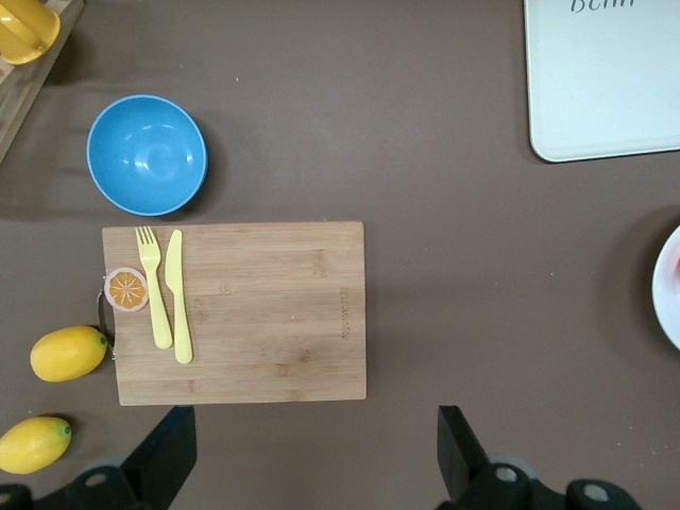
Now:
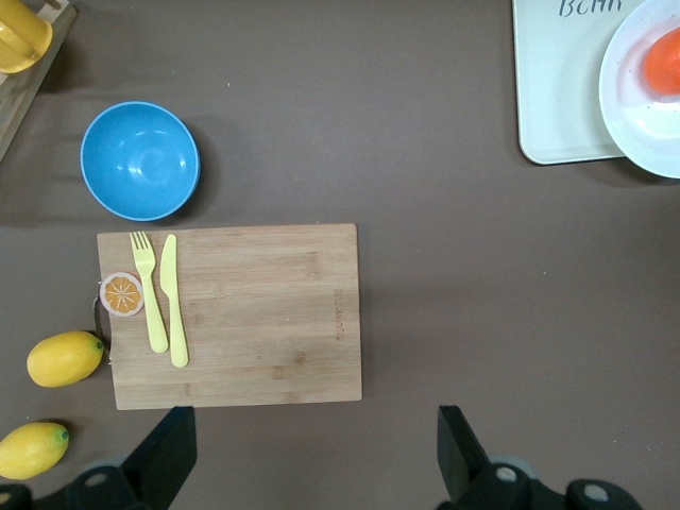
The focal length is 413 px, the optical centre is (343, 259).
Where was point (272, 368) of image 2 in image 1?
[276, 365]
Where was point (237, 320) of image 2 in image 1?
[242, 317]
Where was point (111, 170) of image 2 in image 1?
[117, 164]
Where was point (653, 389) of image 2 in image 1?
[659, 392]
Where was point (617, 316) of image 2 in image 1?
[624, 318]
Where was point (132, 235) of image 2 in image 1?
[137, 230]
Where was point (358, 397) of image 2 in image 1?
[362, 396]
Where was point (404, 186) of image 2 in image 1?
[412, 184]
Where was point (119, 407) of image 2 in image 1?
[122, 402]
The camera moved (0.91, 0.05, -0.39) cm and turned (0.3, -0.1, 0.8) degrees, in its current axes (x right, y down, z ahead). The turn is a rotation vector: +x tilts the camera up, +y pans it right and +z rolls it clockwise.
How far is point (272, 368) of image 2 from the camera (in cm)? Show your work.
In image 1: (276, 365)
Lens distortion: small
With the camera's turn undone = (276, 365) rotated by (-0.3, 0.1, -0.8) degrees = (278, 368)
Shift in x = 278 - 272 = 6 px, too small to triangulate
Depth ≈ 54.6 cm
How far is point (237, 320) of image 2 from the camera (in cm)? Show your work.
In image 1: (242, 317)
Lens distortion: small
With the camera's turn undone = (242, 317) rotated by (-0.3, 0.1, -0.8) degrees = (244, 321)
Shift in x = 244 - 237 = 7 px, too small to triangulate
Depth ≈ 53.7 cm
